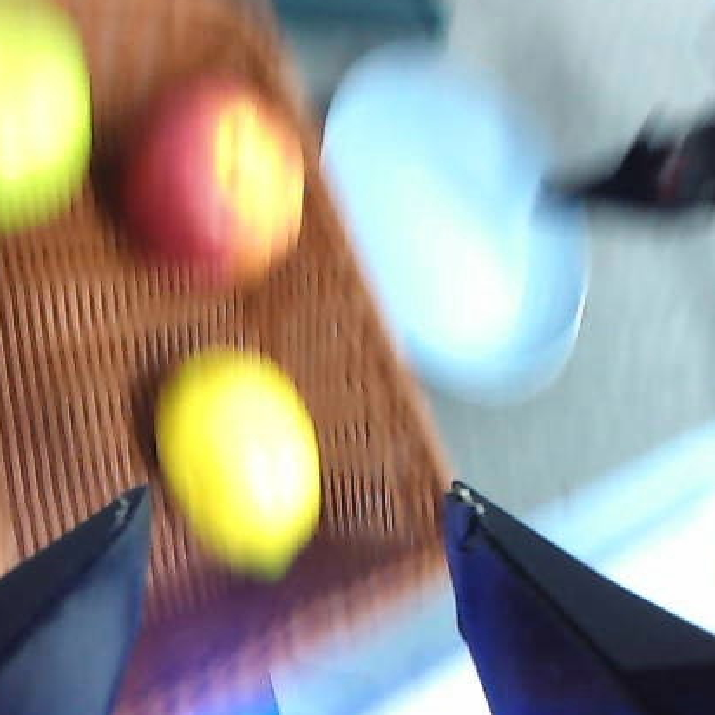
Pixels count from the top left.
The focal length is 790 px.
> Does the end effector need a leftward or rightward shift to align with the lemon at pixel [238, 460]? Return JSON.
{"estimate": "left"}
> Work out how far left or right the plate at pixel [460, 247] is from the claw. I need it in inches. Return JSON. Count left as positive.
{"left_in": -3.9}
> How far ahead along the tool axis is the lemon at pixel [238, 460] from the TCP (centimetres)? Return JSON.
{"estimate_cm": 13.8}
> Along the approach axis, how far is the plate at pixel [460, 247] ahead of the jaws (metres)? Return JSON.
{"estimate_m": 0.361}
